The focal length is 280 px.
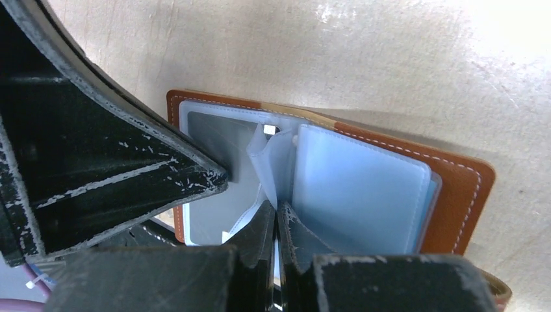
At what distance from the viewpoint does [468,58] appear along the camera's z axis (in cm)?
10.2

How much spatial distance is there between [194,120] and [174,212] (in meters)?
0.07

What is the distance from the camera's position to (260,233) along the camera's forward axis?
3.70 inches

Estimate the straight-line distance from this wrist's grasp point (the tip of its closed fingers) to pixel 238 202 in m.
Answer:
0.02

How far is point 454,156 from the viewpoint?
0.355 feet

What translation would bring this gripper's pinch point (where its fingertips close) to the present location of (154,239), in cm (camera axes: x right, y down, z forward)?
(-9.4, 3.4, 6.5)

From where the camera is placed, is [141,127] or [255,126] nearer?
[141,127]

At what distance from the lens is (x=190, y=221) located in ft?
0.60

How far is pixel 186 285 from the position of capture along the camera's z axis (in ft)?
0.10

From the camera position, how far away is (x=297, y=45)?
12.7 centimetres

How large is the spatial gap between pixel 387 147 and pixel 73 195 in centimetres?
12.0

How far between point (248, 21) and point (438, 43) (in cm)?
8.2

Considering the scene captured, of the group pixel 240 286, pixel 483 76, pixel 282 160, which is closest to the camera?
pixel 240 286

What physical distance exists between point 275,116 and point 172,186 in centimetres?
5.8

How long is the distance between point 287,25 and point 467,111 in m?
0.08

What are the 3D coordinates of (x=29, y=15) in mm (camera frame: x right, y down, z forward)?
(-63, -36, 70)

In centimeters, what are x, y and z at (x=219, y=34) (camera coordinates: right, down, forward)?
(-3.1, -6.3, 14.1)

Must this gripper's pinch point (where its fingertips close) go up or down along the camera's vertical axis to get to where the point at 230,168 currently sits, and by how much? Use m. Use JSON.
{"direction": "up", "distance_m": 0.022}

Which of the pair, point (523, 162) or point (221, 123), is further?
point (221, 123)

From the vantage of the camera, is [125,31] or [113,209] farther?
[125,31]

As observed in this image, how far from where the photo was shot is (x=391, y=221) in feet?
0.39

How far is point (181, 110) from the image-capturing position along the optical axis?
0.517 ft

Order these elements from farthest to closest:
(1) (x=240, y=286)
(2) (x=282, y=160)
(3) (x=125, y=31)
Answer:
1. (3) (x=125, y=31)
2. (2) (x=282, y=160)
3. (1) (x=240, y=286)

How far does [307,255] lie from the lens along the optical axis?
0.251 feet

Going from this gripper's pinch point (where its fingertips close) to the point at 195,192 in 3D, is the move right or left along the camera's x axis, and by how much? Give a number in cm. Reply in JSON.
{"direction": "left", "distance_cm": 3.9}

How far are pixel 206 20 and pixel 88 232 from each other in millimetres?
110

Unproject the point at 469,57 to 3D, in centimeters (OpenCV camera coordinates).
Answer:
(6.9, -3.7, 10.2)
